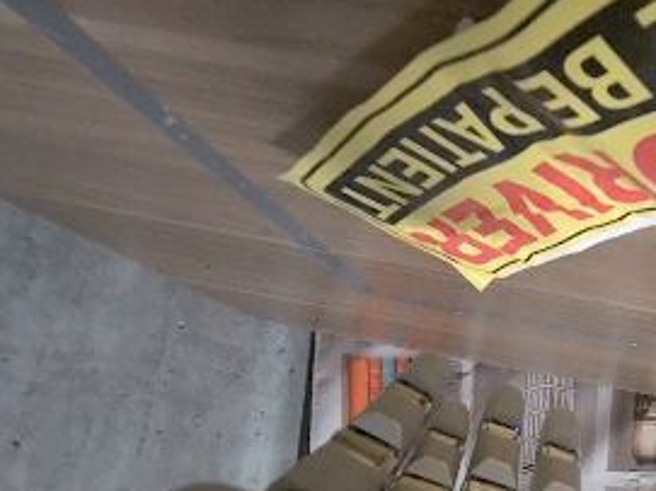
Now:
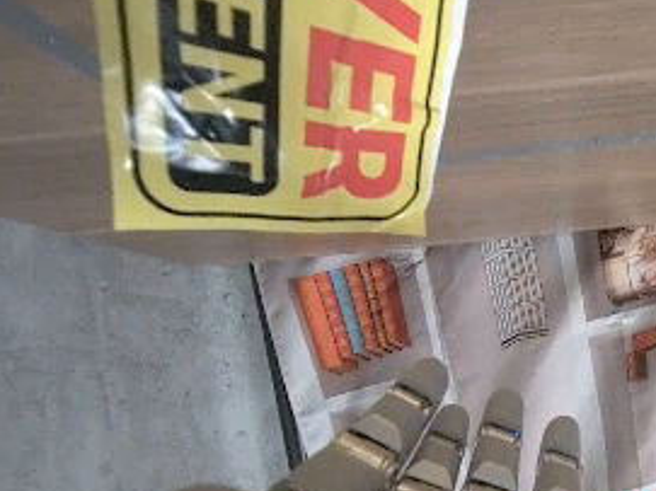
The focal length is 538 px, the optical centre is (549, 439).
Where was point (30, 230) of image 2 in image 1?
[137, 268]
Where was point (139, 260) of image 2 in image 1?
[218, 307]
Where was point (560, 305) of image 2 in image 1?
[586, 448]
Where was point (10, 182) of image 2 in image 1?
[143, 240]
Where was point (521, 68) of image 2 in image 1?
[614, 294]
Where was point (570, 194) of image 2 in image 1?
[621, 367]
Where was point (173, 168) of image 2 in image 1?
moved
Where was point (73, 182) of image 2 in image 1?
[196, 253]
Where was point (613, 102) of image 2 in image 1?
out of view
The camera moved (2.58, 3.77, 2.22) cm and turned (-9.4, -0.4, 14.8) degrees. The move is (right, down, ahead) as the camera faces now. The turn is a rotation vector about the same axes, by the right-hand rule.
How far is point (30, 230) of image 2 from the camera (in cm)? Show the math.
In image 1: (137, 268)
Lens distortion: small, but non-square pixels can throw off triangulation
Depth ≈ 43.7 cm
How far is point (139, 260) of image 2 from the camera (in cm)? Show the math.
In image 1: (218, 307)
Lens distortion: small, but non-square pixels can throw off triangulation
Depth ≈ 54.9 cm
